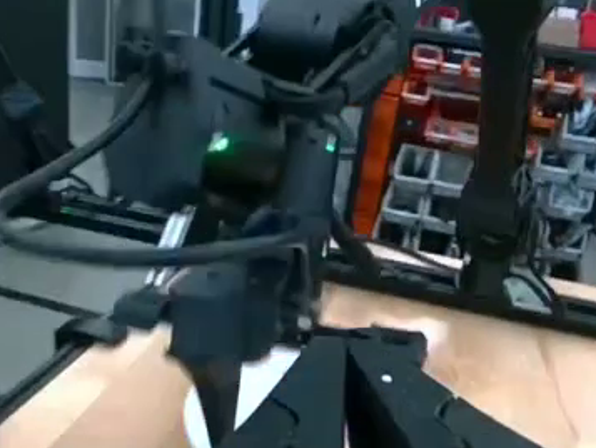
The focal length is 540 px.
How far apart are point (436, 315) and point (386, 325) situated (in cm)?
7.6

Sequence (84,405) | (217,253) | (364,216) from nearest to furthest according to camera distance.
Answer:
(217,253), (84,405), (364,216)

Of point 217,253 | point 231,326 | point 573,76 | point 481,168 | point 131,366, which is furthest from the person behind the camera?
point 573,76

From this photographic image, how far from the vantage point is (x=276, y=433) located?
63mm

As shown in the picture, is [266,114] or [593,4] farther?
[593,4]

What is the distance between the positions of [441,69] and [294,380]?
2.19 m

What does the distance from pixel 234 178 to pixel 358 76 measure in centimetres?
8.7

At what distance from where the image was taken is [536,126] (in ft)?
6.49

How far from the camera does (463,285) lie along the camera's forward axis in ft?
2.12

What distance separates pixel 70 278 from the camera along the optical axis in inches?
96.93

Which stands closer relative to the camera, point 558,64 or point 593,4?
point 558,64

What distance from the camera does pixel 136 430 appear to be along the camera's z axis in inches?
14.66

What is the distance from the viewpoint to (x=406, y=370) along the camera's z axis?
0.08 metres

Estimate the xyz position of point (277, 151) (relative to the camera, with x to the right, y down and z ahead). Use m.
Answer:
(-0.010, -0.035, 0.267)

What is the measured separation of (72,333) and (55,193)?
34.6 cm

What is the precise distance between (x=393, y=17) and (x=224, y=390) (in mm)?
224

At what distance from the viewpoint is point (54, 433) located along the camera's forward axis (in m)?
0.36

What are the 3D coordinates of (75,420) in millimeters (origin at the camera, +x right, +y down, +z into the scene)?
(-159, 140, 374)

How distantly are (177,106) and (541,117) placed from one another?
2.01m

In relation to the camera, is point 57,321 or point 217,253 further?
point 57,321

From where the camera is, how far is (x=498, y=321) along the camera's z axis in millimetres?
616

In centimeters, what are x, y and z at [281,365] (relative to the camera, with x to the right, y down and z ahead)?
(-1.4, 11.9, 44.7)

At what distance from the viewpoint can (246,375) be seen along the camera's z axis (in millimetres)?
427
